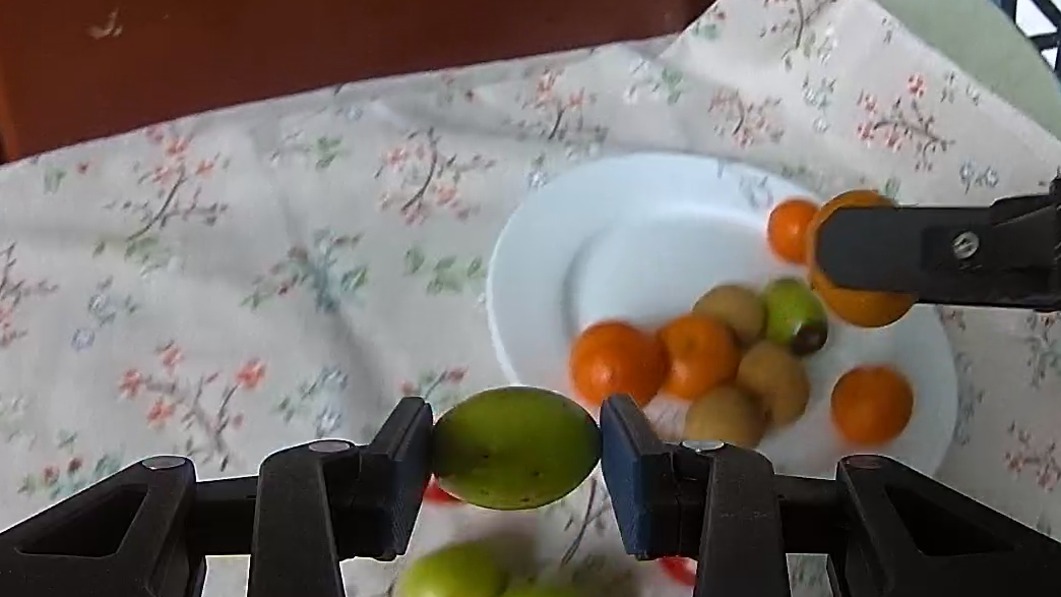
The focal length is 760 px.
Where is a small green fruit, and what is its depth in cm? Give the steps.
Position in the image: (517, 449)
Edges: (515, 389), (515, 510)
Apparent size = 510 − 389 = 121 px
True size ≈ 2.3 cm
Depth = focal length × true size / apparent size = 760 × 2.3 / 121 = 14.4 cm
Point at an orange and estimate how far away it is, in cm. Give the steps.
Position in the image: (703, 356)
Edges: (696, 314), (702, 395)
Apparent size = √((702 − 696)² + (395 − 314)²) = 81 px
True size ≈ 3.0 cm
Depth = focal length × true size / apparent size = 760 × 3.0 / 81 = 28.1 cm
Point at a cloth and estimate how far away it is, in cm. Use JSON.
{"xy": [229, 288], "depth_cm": 28.5}
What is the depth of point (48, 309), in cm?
26.1
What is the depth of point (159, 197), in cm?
31.4
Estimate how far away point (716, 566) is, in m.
0.072
